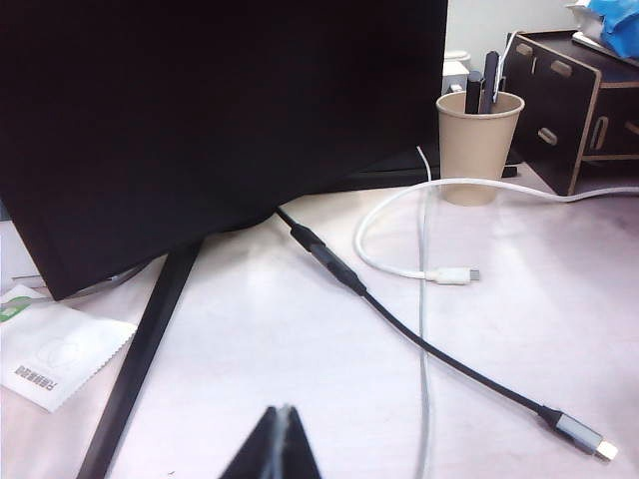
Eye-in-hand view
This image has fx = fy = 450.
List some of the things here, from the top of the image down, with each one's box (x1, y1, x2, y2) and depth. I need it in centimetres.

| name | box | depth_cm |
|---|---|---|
| black monitor | [0, 0, 446, 298] | 27.3 |
| white plastic packet | [566, 0, 603, 42] | 44.6 |
| black pen | [479, 51, 499, 114] | 42.1 |
| black pen | [465, 71, 483, 114] | 37.4 |
| brown paper cup | [436, 92, 524, 206] | 40.6 |
| white charging cable | [353, 178, 639, 284] | 33.9 |
| black USB-C cable | [277, 209, 617, 461] | 22.7 |
| white plastic packet | [0, 285, 136, 412] | 30.6 |

